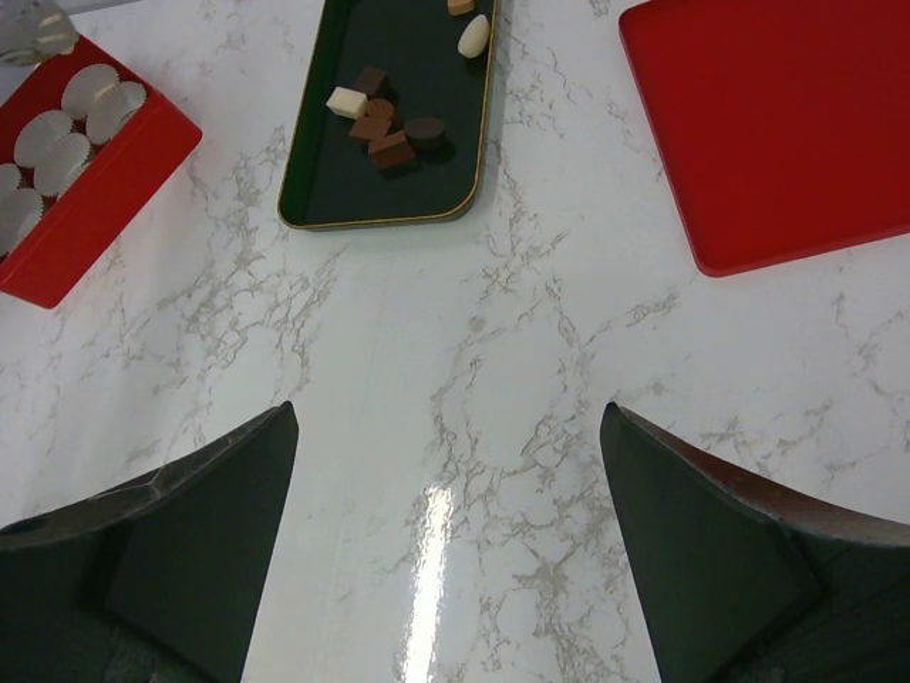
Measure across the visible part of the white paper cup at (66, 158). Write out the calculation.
True span ≈ 7.6 cm
Edges: (39, 191), (85, 137)
Span in the image = √((85 - 39)² + (191 - 137)²) = 71 px
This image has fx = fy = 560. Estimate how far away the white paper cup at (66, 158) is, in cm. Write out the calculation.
Depth = focal length × true span / span in the image = 560 × 7.6 / 71 = 59.9 cm
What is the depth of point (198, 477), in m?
0.096
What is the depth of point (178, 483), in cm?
9.3
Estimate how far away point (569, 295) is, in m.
0.398
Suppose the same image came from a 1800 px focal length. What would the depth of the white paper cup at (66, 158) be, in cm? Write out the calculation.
Depth = focal length × true span / span in the image = 1800 × 7.6 / 71 = 192.7 cm
